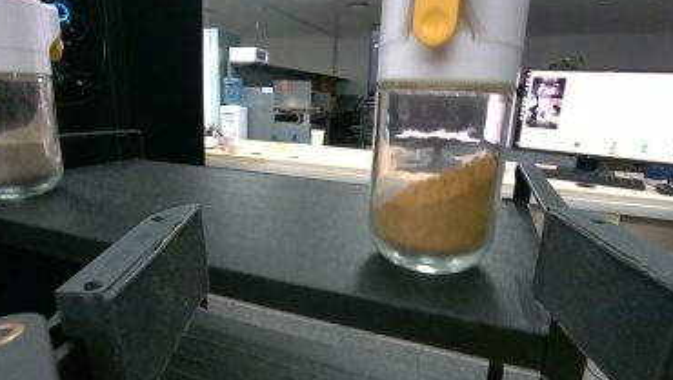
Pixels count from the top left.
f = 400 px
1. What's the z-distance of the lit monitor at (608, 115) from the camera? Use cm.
Approximately 168 cm.
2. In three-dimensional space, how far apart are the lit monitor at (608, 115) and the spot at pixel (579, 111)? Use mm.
Estimated: 111 mm.
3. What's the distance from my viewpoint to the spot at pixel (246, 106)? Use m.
It's roughly 4.70 m from the lens.
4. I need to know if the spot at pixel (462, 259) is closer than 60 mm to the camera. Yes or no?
No.
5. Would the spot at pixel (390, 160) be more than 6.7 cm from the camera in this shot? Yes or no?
Yes.
